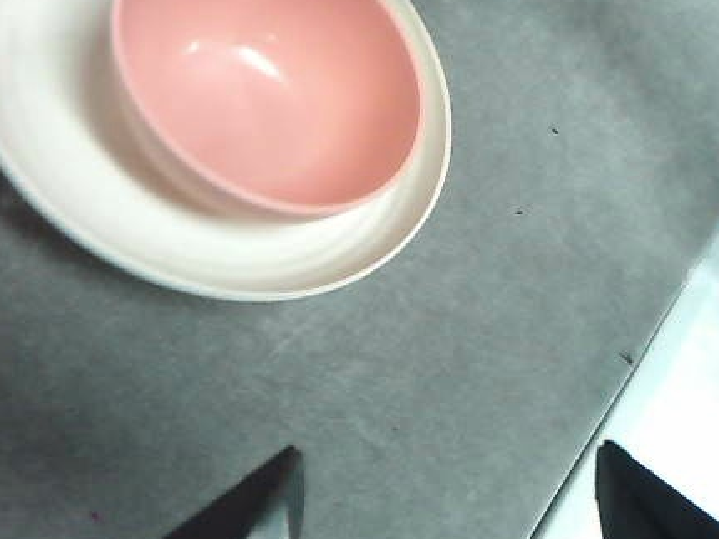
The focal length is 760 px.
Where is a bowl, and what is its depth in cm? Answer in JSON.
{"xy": [265, 67], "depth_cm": 39.2}
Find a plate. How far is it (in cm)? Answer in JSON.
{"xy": [57, 166], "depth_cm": 31.5}
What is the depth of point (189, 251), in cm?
33.9
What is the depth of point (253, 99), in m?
0.392
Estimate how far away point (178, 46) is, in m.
0.362
